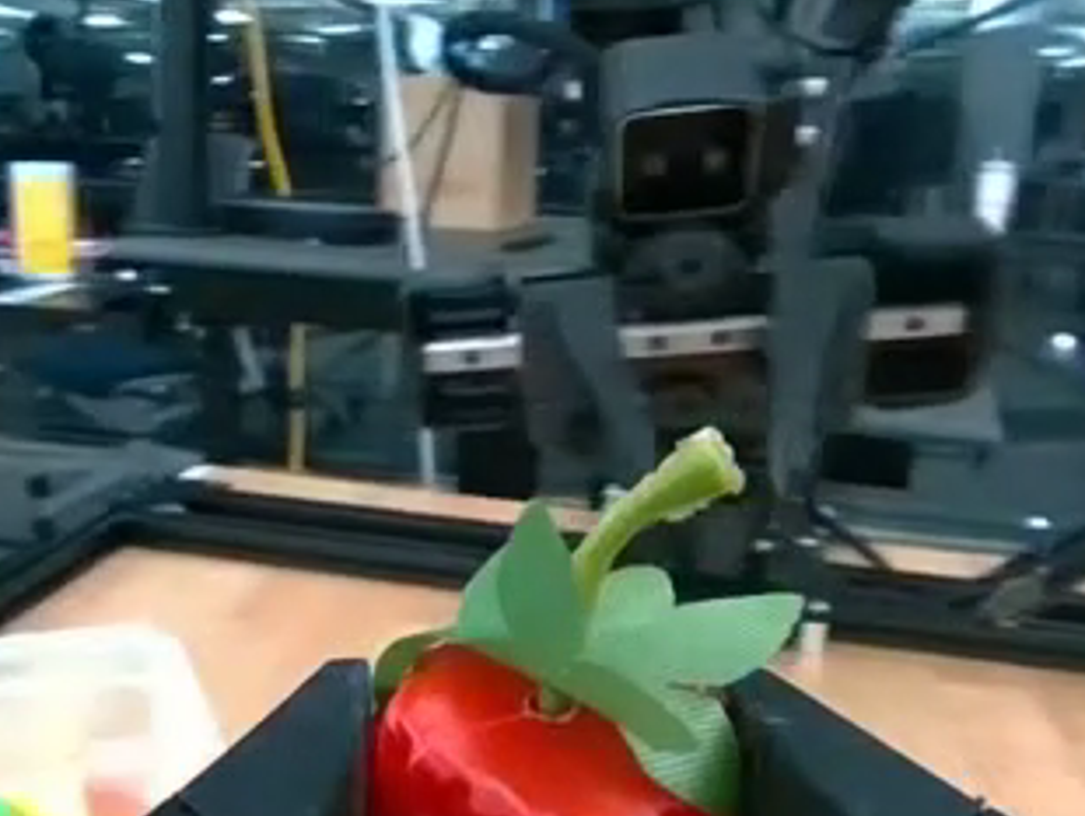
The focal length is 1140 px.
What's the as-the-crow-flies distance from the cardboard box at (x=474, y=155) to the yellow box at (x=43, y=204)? Approx. 1.200 meters.
